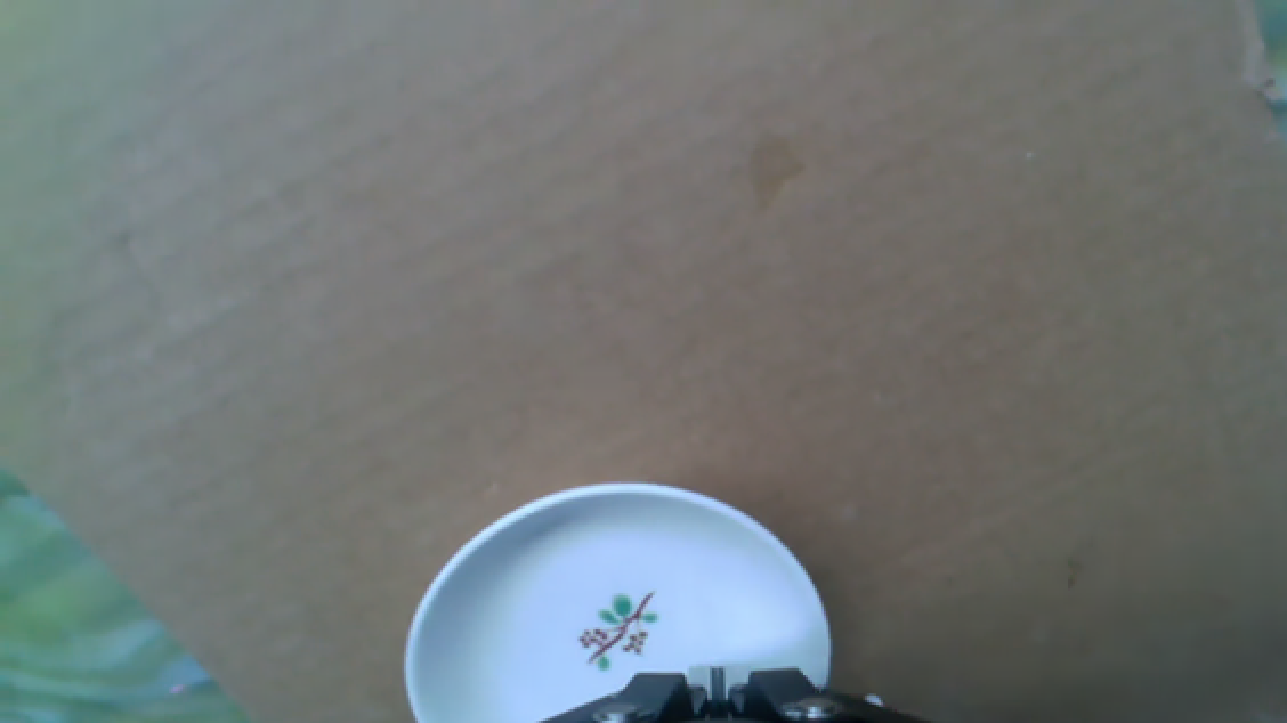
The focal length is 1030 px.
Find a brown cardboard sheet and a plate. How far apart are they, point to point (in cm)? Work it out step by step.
Brown cardboard sheet: pixel (850, 263), depth: about 23.3 cm
Plate: pixel (626, 580), depth: about 25.1 cm
Gap in the image plane: about 9.2 cm
Depth gap = 25.1 - 23.3 = 1.8 cm
Distance = sqrt(gap in the image plane^2 + depth gap^2) = sqrt(9.2^2 + 1.8^2) = 9.4 cm
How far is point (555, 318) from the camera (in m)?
0.231
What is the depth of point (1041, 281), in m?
0.240
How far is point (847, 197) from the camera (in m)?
0.226
